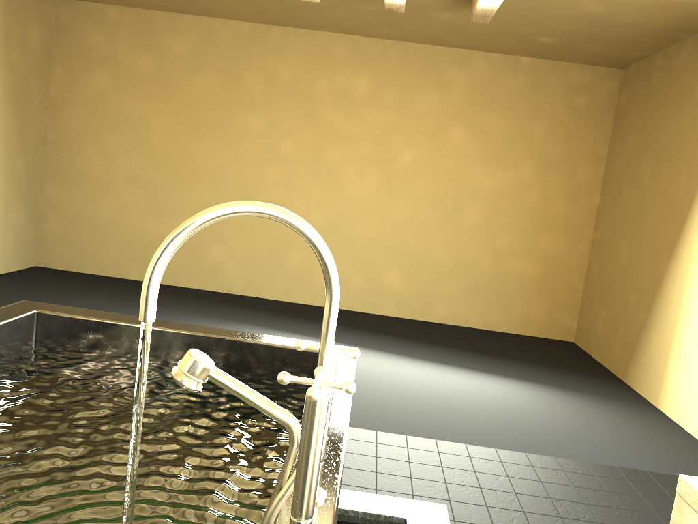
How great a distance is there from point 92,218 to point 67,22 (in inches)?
75.6

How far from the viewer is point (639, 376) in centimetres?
452

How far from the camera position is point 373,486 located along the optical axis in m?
2.56

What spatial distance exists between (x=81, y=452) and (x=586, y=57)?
5465mm

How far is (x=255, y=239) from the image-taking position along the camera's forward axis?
6048 mm

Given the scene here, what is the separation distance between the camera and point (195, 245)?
608 cm

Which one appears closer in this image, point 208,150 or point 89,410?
point 89,410

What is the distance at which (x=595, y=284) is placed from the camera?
18.5 feet

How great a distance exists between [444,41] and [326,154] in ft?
4.97

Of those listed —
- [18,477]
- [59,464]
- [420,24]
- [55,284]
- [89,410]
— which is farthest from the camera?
[55,284]

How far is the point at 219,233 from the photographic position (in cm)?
606

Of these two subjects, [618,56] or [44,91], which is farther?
[44,91]

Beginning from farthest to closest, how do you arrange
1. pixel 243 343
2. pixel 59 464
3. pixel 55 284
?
1. pixel 55 284
2. pixel 243 343
3. pixel 59 464

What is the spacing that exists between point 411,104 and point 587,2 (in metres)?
2.06

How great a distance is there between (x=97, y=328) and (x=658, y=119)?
4581 mm

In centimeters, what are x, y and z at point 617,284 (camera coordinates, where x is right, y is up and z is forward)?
(229, -27, 515)

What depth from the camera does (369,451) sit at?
114 inches

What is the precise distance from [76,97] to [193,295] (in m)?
2.30

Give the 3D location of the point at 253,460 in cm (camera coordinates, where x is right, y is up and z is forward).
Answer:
(-20, -45, 130)

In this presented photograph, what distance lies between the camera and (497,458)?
3016 millimetres

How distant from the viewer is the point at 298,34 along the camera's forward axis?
5817mm

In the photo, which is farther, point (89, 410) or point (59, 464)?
point (89, 410)

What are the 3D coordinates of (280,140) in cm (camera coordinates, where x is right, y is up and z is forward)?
(-67, 110, 593)
